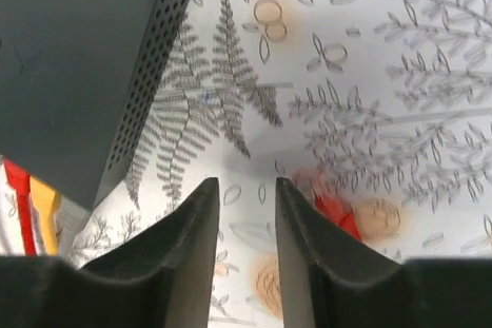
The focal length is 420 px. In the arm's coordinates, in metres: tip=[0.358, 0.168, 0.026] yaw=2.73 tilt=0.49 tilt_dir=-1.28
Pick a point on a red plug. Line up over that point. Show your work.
Red plug: at (19, 185)
Going straight down, the gripper lands at: (256, 171)
Error right in the picture ≈ -0.107 m
Error up in the picture ≈ -0.019 m
Picture right, in the arm's axes = (cos(yaw), sin(yaw)) = (cos(2.73), sin(2.73)) = (-0.916, 0.400)
Picture up, in the arm's axes = (-sin(yaw), cos(yaw)) = (-0.400, -0.916)
Move = error right * picture right + error up * picture up = -0.107 * (-0.916, 0.400) + (-0.019) * (-0.400, -0.916) = (0.106, -0.025) m
Goal = tip + move = (0.358, 0.168) + (0.106, -0.025) = (0.464, 0.143) m
Length of the move = sqrt(0.106^2 + (-0.025)^2) = 0.109 m
Lined up before moving (within 0.02 m)? 0.109 >= 0.02, so no
